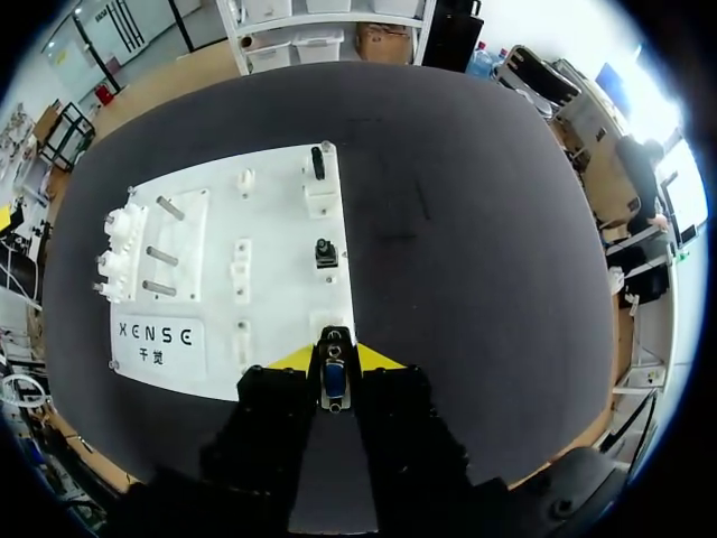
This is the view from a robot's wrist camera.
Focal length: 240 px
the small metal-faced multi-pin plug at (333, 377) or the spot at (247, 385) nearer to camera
The spot at (247, 385).
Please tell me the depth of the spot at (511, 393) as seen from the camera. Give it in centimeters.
17.6 centimeters.
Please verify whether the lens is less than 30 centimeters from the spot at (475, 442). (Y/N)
Y.
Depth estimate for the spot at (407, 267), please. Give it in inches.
8.3 inches.
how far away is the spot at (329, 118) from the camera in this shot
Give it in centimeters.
25.8 centimeters.
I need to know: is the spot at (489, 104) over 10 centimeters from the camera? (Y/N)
Y.
